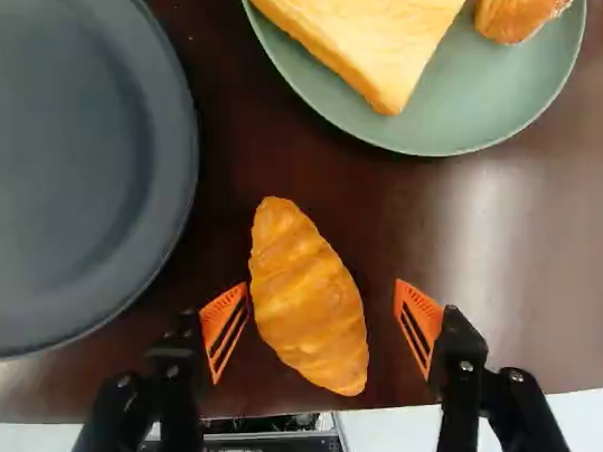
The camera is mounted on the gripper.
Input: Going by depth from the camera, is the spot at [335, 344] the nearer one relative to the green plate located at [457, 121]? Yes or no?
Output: Yes.
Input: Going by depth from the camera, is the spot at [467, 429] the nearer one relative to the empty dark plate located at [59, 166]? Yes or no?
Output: Yes.
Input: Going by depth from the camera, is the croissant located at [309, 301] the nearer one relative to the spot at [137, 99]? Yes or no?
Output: Yes.
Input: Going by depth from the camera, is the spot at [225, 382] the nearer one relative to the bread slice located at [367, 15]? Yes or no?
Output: No.
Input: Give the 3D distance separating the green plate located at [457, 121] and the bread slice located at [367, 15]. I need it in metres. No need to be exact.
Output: Approx. 0.09 metres.
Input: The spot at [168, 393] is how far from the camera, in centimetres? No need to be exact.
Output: Approx. 10 centimetres.
